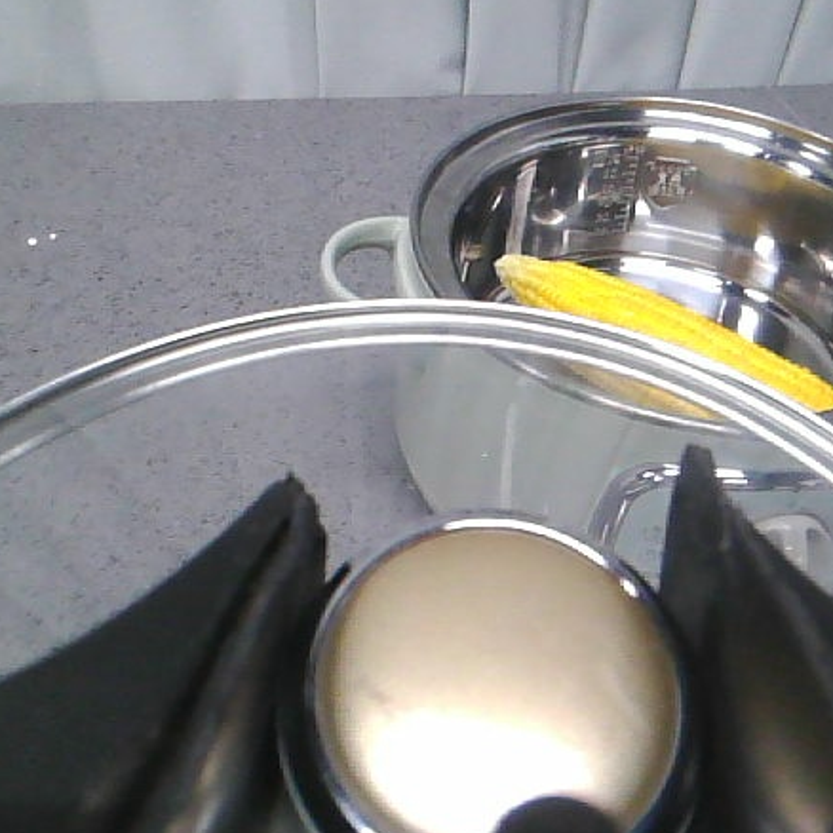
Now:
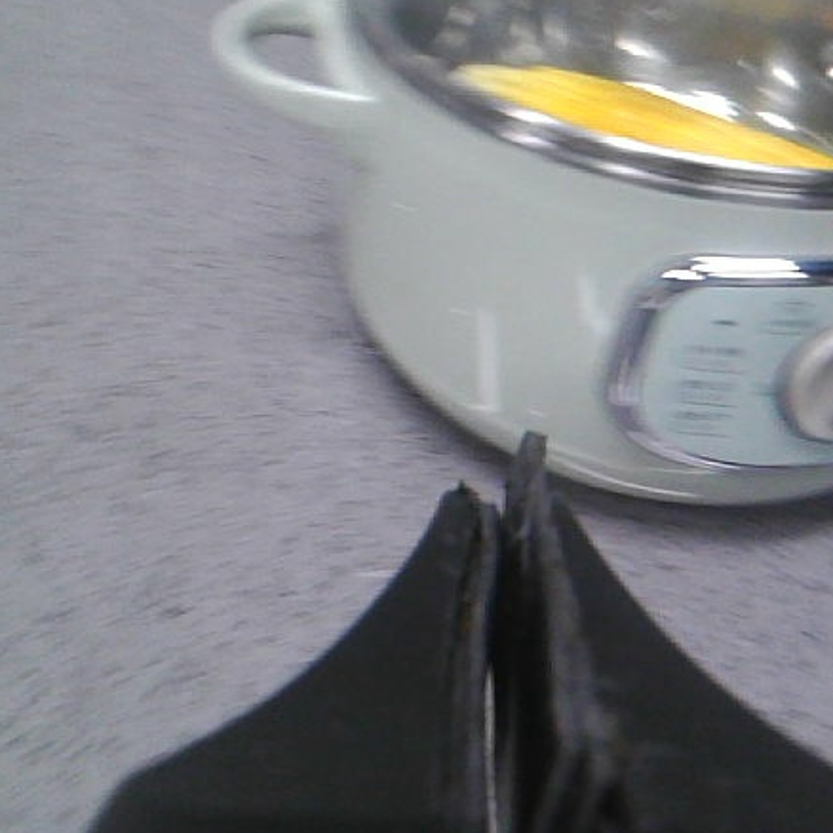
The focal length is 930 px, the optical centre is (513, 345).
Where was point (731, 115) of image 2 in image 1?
[716, 289]
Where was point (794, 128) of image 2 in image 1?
[771, 301]
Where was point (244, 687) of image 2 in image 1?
hidden
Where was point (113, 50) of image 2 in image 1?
[209, 199]
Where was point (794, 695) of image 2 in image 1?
hidden
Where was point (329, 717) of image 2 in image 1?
on the gripper
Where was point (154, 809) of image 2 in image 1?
on the gripper
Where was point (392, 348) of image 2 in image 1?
[430, 497]
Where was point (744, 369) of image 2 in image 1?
hidden
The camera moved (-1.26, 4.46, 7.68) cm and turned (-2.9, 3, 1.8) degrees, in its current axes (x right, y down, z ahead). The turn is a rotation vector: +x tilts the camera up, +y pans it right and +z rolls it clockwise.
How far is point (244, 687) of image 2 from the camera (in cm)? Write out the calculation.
In image 1: hidden, so can't triangulate
Depth: about 25.8 cm
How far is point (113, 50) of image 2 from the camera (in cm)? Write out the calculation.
In image 1: (209, 199)
Lens distortion: small
Corrected for the turn = (209, 199) rotated by (2.9, -3, -1.8) degrees = (146, 158)
Shift in y = 158 - 50 = 108 px
Pixels from centre = 158 - 345 = -187 px
Depth = (focal length * move down - pixels from centre * move ahead) / shift = (930 * 4.46 - (-187) * 7.68) / 108 = (4147.8 - (-1436.16)) / 108 = 5583.96 / 108 = 51.7 cm
